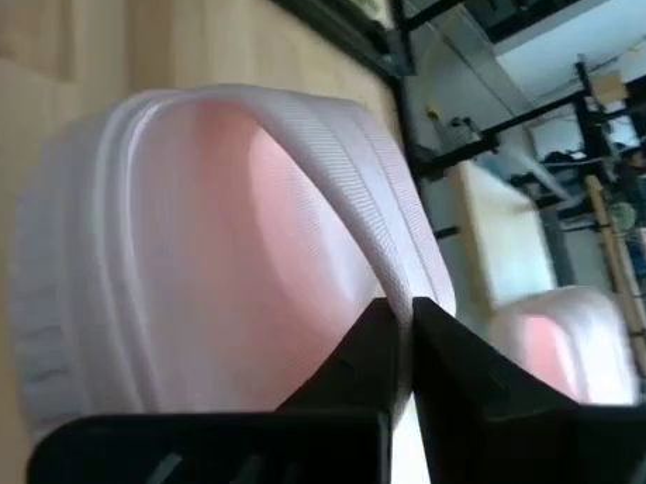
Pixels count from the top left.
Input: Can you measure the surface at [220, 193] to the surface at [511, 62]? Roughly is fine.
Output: approximately 5.4 m
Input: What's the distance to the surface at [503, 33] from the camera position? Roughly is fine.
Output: approximately 4.7 m
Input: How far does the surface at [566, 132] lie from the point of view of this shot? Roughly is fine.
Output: approximately 4.1 m
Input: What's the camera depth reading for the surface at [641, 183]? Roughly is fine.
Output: approximately 3.0 m
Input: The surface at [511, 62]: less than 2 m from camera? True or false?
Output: false
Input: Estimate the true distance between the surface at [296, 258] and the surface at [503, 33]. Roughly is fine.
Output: approximately 5.5 m
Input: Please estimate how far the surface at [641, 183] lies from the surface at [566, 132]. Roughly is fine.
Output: approximately 1.3 m
